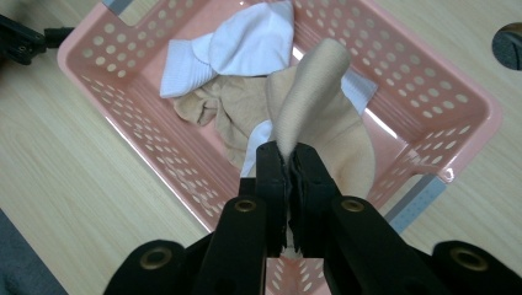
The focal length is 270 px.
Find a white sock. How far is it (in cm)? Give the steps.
Pixel: (252, 39)
Endpoints: (212, 38), (292, 38)
Apparent span = 292 − 212 = 80 px
Real span ≈ 8.1 cm
Depth = focal length × real span / apparent span = 270 × 8.1 / 80 = 27.3 cm
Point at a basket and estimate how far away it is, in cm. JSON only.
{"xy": [432, 117], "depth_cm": 24.0}
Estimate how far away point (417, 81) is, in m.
0.222
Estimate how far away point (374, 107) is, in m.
0.271
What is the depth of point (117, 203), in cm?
29.6
